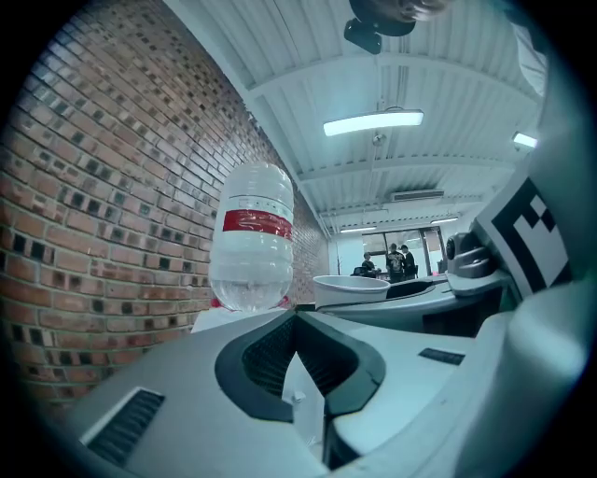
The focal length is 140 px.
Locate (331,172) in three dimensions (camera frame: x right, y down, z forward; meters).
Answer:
(0.577, -1.136, 2.330)

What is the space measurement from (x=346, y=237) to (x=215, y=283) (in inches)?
177.97

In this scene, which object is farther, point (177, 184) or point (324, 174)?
point (324, 174)

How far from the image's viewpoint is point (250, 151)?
1.031 metres

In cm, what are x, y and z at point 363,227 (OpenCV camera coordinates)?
(208.1, -29.3, 431.1)

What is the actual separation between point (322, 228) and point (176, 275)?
148.46 inches

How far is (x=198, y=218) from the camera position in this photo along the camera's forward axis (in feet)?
1.923

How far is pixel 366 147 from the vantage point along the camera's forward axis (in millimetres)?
1877

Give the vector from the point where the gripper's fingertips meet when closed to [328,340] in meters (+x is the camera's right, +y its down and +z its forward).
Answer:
(0.008, 0.004, -0.044)

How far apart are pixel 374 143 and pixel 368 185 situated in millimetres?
1413

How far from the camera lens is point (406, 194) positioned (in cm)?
265.8

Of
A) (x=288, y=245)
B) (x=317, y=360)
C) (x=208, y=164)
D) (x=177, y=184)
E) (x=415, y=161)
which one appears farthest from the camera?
(x=415, y=161)

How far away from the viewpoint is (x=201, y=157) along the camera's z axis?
600 millimetres

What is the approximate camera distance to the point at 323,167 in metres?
2.366

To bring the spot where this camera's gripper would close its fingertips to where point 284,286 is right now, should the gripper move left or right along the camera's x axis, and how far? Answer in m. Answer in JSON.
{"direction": "left", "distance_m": 0.043}

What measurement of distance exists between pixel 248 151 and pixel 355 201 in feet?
9.942

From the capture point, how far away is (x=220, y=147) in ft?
2.367

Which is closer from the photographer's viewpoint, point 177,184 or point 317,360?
point 317,360

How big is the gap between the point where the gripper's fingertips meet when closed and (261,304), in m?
0.237

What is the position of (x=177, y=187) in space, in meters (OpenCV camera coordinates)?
(-0.529, -0.215, 0.484)

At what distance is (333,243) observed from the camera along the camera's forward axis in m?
4.508

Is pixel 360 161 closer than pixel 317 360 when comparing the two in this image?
No

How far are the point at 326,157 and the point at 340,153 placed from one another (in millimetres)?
252

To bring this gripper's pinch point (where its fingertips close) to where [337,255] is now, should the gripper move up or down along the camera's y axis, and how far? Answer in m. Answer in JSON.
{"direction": "down", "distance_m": 0.562}

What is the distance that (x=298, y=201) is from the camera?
2.222m

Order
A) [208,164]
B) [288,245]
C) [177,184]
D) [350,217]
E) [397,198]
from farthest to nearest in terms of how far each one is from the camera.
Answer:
[350,217]
[397,198]
[208,164]
[177,184]
[288,245]

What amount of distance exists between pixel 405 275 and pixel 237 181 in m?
4.188
